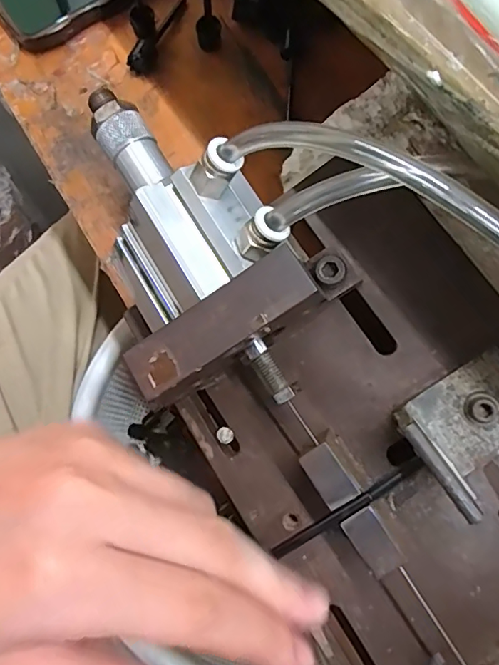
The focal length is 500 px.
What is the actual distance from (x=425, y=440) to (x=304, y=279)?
0.220 ft

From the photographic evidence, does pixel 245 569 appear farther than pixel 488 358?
No

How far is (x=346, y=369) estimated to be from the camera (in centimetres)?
23.1

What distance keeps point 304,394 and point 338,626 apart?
3.83 inches

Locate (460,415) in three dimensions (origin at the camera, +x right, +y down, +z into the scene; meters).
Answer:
(0.085, 0.032, 0.216)

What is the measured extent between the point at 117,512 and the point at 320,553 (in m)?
0.12

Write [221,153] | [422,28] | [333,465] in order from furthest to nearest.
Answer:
[333,465], [221,153], [422,28]

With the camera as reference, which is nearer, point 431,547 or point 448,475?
point 448,475

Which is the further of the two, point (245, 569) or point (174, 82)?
point (174, 82)

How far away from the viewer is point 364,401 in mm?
230

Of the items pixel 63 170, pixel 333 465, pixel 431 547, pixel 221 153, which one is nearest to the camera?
pixel 221 153

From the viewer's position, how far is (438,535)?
0.22m

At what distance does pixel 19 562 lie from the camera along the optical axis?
0.13m

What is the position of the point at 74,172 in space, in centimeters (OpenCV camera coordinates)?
(-10.5, -9.6, 28.5)

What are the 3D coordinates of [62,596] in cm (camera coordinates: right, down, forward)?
(-4.7, 6.5, 12.9)

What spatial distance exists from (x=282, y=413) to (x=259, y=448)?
0.02 m

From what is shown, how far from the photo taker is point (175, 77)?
0.30 m

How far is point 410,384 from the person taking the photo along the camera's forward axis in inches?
8.89

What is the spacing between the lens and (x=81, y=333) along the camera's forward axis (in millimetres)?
436

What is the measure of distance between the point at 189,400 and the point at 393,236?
12.2 centimetres

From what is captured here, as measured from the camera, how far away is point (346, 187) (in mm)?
163

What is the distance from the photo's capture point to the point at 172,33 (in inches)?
11.94

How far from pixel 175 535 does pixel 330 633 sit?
121mm
